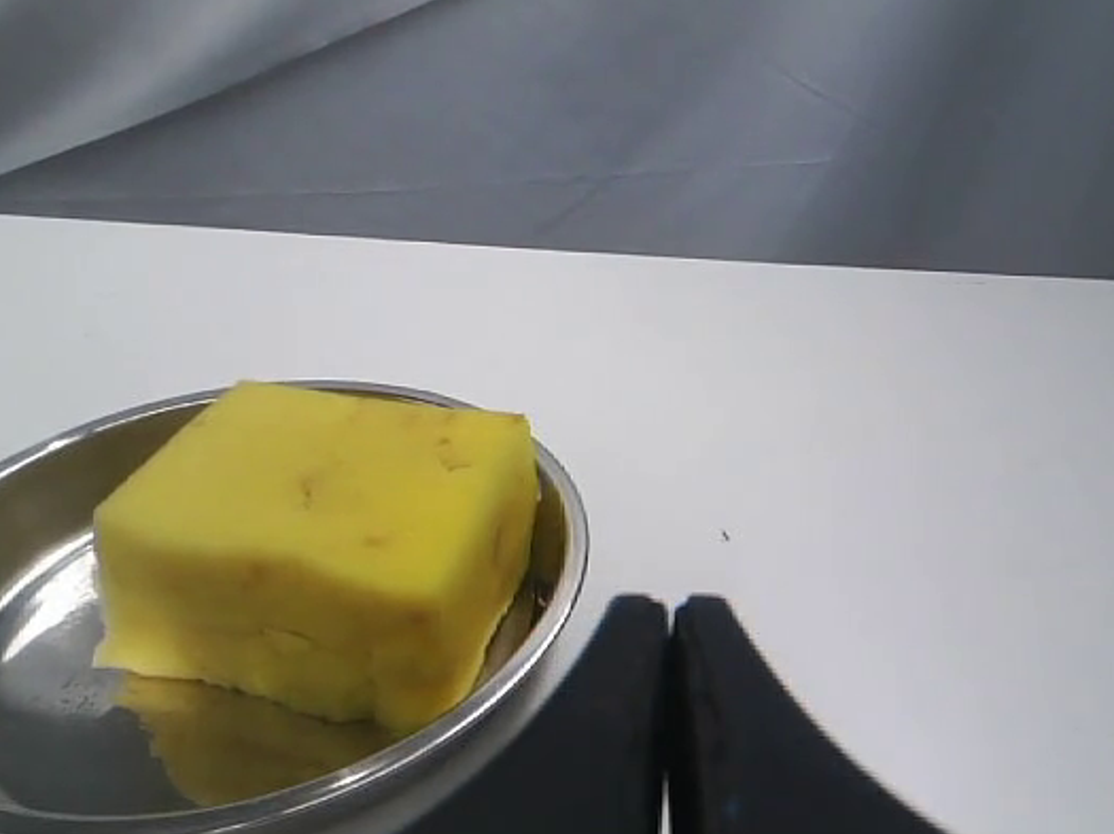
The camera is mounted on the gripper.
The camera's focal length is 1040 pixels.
### I'm about to grab the yellow sponge at pixel [315, 554]. How wide is it, in cm? Format: JSON
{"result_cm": 13.7}

